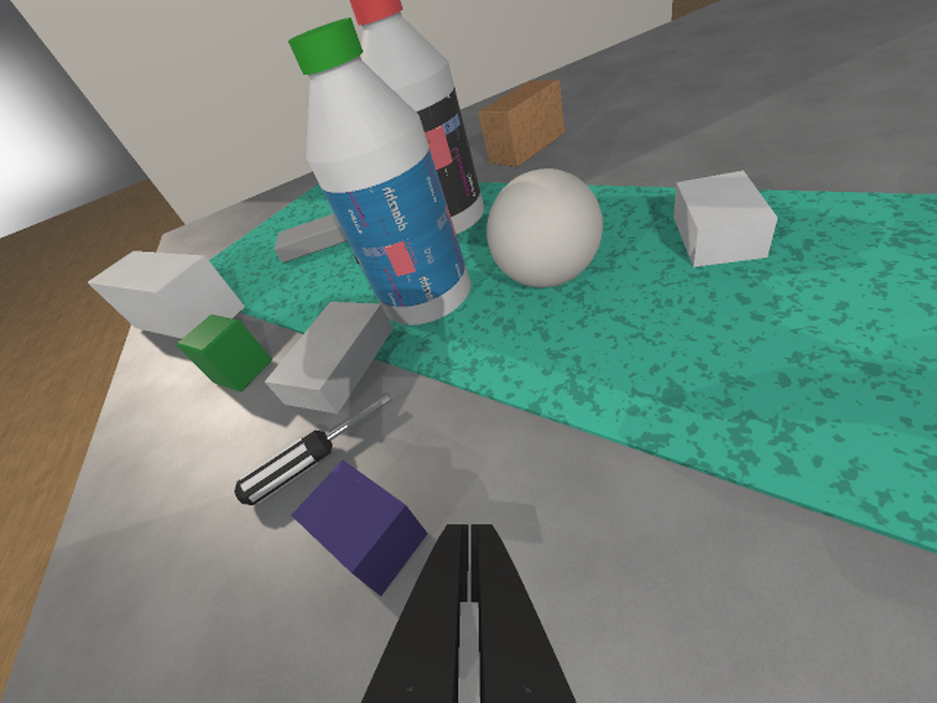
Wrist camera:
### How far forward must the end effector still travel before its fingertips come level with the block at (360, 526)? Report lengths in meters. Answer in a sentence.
Only counting the approach direction, the block at (360, 526) is forward of the fingertip plane by 0.038 m.

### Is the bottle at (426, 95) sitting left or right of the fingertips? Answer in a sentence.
To line up with the bottle at (426, 95), the gripper must shift left.

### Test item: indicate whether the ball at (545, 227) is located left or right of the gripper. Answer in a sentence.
To line up with the ball at (545, 227), the gripper must shift right.

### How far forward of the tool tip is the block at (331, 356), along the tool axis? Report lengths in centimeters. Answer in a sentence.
Only counting the approach direction, the block at (331, 356) is forward of the fingertip plane by 12.9 cm.

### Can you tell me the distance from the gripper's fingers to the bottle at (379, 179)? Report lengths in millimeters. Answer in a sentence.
The gap from the gripper tips to the bottle at (379, 179) is around 168 mm.

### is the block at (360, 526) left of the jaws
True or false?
True.

